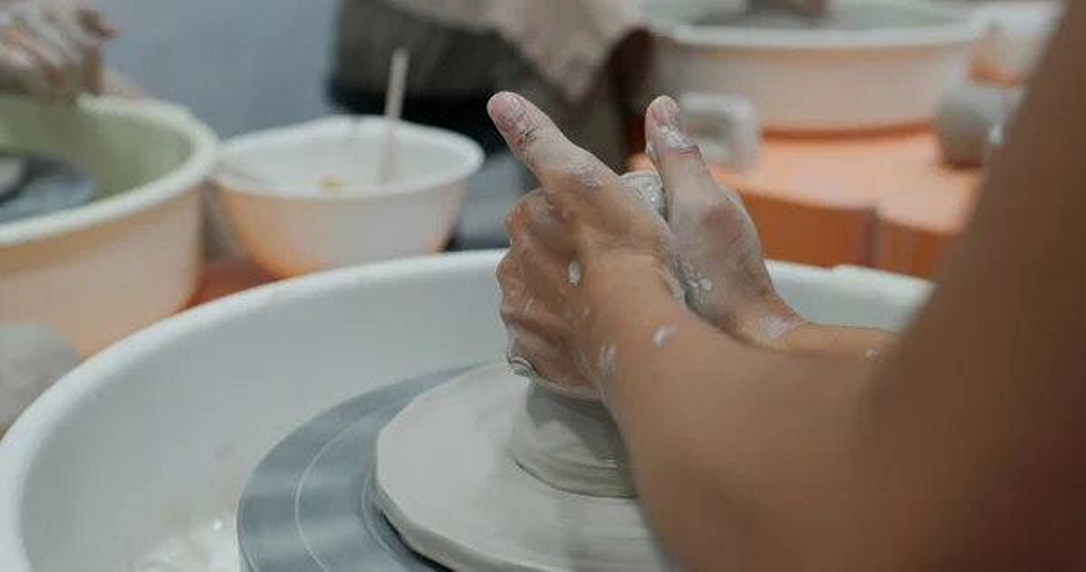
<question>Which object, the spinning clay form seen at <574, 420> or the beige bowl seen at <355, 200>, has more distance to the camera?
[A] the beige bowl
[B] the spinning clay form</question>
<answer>[A]</answer>
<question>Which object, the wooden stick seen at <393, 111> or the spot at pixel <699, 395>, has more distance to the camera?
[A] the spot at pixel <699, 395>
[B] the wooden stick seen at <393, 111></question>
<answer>[B]</answer>
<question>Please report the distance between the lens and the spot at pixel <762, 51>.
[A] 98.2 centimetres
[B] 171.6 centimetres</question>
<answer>[B]</answer>
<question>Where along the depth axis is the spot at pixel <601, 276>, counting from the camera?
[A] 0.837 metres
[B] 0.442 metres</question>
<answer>[A]</answer>
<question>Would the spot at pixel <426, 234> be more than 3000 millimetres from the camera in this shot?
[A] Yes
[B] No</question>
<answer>[B]</answer>
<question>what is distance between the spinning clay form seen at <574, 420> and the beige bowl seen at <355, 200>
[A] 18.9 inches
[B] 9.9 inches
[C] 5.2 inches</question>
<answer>[A]</answer>
